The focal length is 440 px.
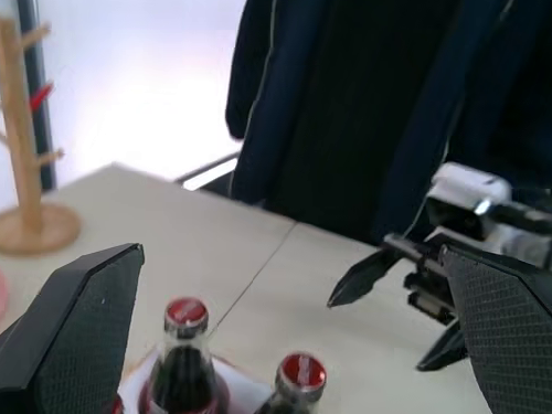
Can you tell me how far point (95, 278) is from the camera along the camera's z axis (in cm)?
7.5

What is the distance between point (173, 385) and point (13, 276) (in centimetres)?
36.9

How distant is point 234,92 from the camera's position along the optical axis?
910 millimetres

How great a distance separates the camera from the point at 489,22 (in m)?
0.605

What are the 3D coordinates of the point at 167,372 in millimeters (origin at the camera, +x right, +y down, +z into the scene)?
(-72, 110, 279)

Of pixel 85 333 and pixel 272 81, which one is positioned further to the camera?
pixel 272 81

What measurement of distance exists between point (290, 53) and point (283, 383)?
23.85 inches

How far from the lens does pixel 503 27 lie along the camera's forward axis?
0.613 m

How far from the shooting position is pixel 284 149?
32.11 inches

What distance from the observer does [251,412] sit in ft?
1.033

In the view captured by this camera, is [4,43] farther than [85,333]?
Yes

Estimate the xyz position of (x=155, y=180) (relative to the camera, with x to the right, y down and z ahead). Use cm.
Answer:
(-23.8, -5.1, 84.2)

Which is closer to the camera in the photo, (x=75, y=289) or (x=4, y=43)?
(x=75, y=289)

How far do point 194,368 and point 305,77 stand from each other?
592 mm

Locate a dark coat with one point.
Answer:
(395, 93)

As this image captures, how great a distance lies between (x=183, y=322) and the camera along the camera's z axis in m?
0.266

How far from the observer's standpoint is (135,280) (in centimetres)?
9.7

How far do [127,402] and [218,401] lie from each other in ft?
0.214
